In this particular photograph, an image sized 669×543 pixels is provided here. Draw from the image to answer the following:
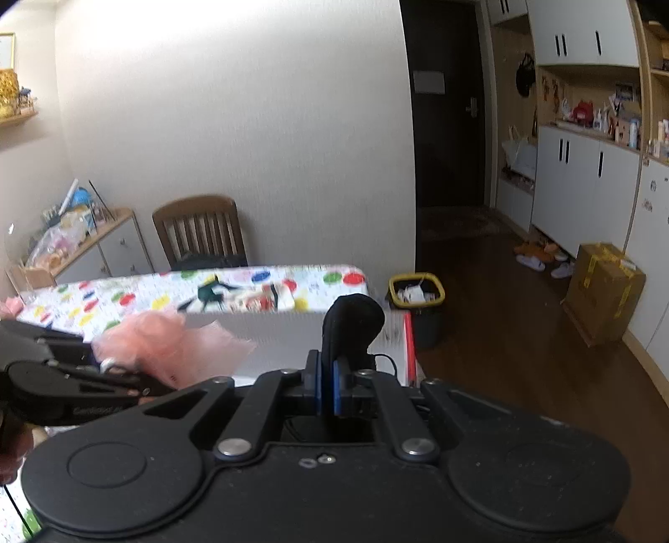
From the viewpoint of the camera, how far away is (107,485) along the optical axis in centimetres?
3.8

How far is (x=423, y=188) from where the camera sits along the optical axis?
2.59m

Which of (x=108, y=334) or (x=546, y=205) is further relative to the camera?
(x=546, y=205)

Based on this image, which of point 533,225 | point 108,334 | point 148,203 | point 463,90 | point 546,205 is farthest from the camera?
point 463,90

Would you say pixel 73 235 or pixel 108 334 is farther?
pixel 73 235

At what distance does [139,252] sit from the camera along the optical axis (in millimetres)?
1238

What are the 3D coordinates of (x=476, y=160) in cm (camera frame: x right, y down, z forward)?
(133.5, -113.5, 244.2)

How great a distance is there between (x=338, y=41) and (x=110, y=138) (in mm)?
1031

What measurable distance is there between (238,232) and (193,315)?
877 millimetres

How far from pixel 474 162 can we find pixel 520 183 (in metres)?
0.54

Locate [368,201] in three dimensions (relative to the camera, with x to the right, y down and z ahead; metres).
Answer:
(0.159, -0.331, 1.198)

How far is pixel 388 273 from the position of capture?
1.37 m

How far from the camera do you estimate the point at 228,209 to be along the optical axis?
1.10 meters

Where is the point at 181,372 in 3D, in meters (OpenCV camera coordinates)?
(-0.102, 0.061, 0.193)

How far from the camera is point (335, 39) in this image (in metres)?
0.86

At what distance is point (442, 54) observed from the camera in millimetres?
1963

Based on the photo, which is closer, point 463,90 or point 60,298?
point 60,298

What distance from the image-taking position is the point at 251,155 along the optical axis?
109.6cm

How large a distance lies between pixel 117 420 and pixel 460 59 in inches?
117.37

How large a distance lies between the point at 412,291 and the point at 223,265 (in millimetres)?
776

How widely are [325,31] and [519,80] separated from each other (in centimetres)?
207.3

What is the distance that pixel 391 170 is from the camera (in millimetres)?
1129

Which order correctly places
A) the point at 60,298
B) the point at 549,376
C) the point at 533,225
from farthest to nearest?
the point at 533,225
the point at 549,376
the point at 60,298
